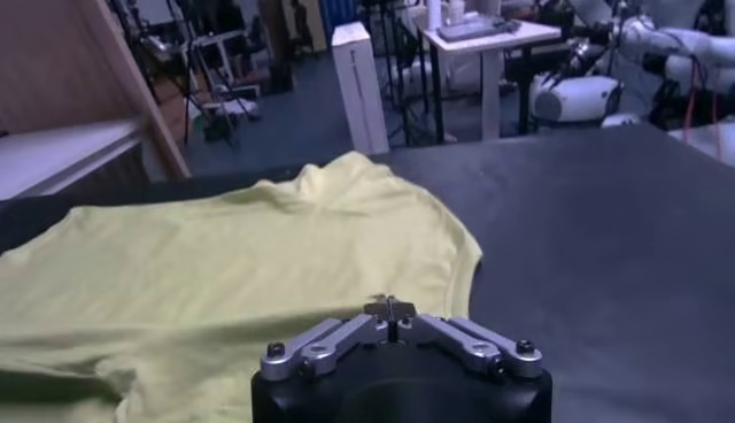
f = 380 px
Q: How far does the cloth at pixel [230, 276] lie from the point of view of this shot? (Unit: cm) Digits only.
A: 38
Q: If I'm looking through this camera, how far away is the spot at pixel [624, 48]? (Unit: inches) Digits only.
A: 49
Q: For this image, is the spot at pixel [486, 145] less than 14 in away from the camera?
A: No
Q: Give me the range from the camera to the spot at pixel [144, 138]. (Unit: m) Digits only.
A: 1.19
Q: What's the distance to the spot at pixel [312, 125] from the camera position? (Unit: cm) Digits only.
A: 347
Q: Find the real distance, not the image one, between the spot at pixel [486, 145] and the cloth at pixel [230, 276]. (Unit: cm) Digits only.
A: 38
